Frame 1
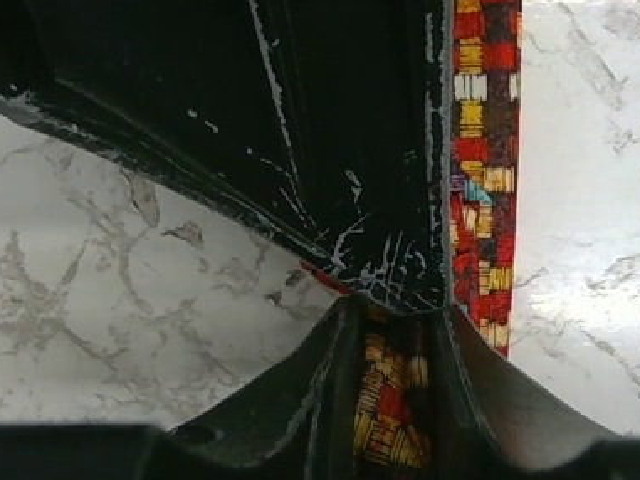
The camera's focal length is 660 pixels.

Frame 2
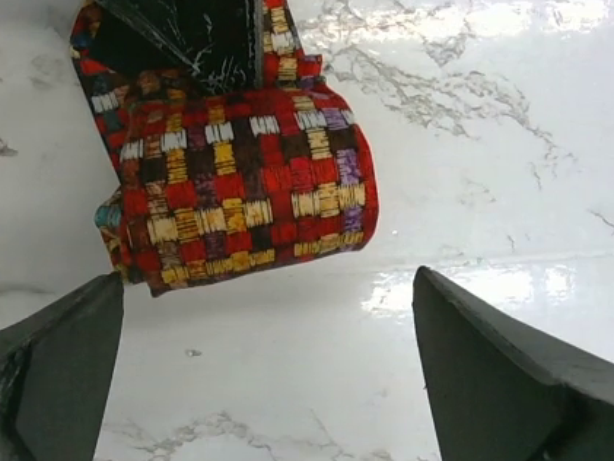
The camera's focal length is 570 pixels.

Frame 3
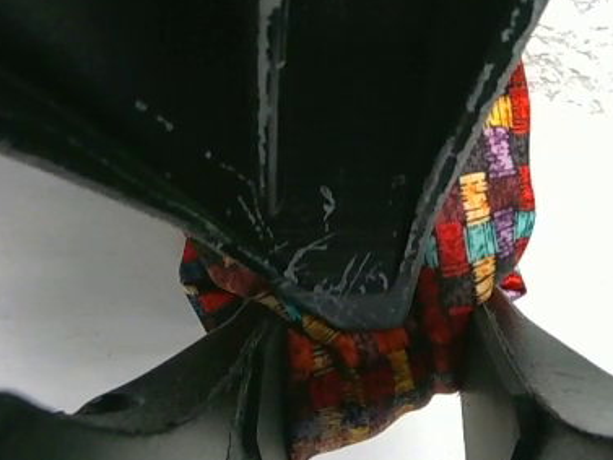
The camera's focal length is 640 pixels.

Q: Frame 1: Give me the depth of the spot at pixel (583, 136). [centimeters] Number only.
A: 15.9
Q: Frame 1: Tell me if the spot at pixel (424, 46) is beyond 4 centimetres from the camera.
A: yep
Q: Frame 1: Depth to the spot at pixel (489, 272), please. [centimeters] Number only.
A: 16.1
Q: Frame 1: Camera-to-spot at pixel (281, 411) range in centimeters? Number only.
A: 8.5
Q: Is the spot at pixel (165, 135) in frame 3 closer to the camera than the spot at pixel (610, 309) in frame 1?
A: yep
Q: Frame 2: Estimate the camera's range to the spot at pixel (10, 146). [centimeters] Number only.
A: 20.0
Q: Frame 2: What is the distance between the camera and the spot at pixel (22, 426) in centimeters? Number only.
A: 8.8
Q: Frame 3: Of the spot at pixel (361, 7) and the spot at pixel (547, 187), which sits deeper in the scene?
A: spot at pixel (547, 187)
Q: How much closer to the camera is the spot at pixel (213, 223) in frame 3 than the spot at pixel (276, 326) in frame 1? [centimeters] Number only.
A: 9.2
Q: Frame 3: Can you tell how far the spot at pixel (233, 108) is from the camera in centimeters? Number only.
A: 7.7
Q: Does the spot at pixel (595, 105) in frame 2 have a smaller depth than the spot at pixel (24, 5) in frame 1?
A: nope
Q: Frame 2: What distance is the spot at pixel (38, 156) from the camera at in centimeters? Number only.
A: 20.2
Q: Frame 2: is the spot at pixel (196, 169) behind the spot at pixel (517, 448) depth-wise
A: yep
